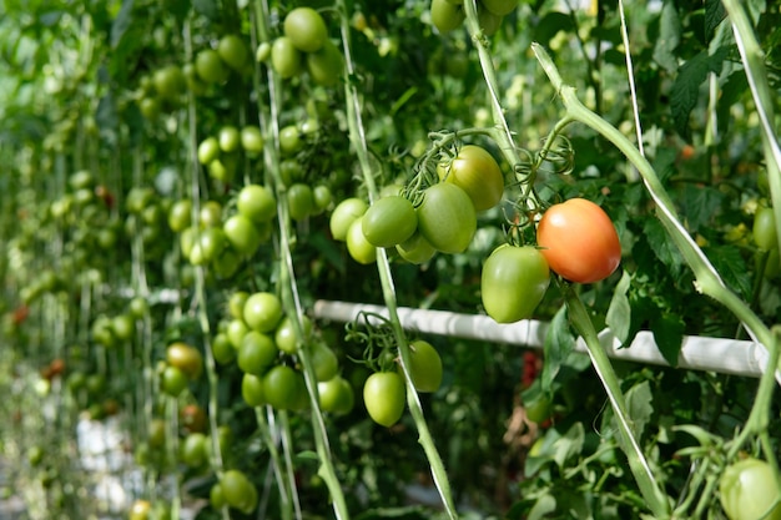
Tell me if the green tomato at 513,282 would slide into a 10 cm opening without touching the sides. Write 1 for yes and 0 for no. Answer: 1
Let's figure out how wide the ripe red tomato at 579,241 is. (Unit: centimetres) Answer: 5.8 cm
Estimate the white plastic pipe at 534,337's real width, not how big it looks in the image. (Unit: centimetres) Answer: 4.3 cm
At what distance from the camera does the tomato cluster at 305,49 appear, in centimetres? Answer: 133.0 cm
